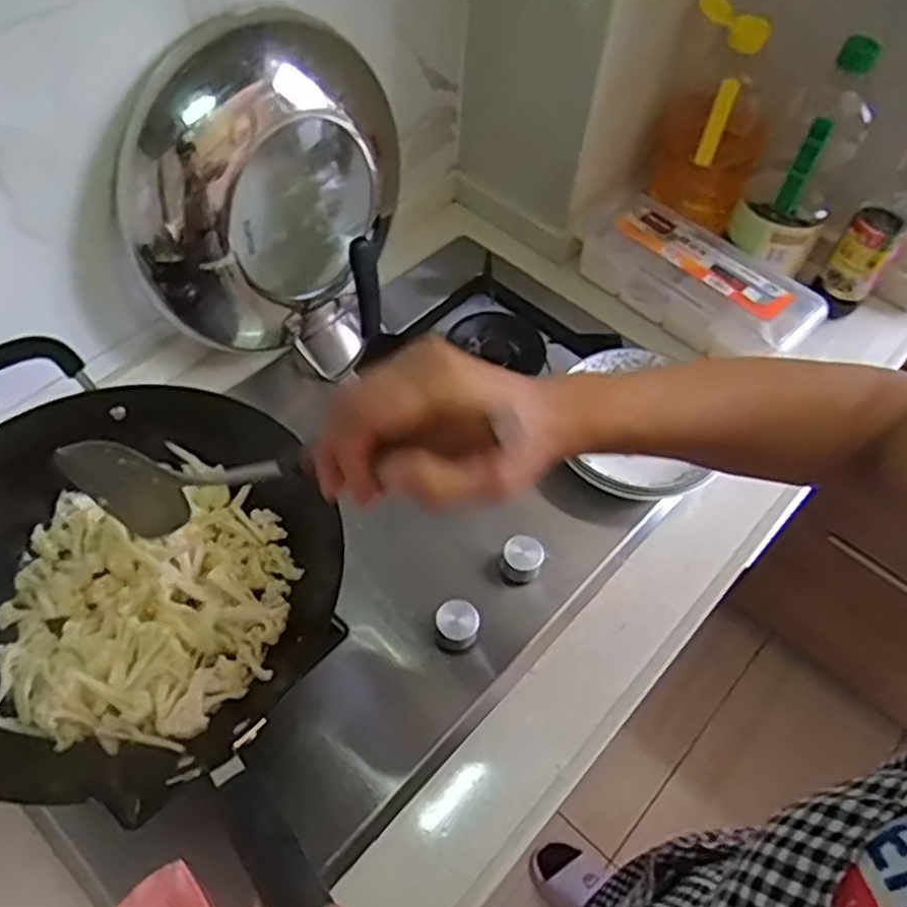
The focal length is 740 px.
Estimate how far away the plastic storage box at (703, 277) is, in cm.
84.3
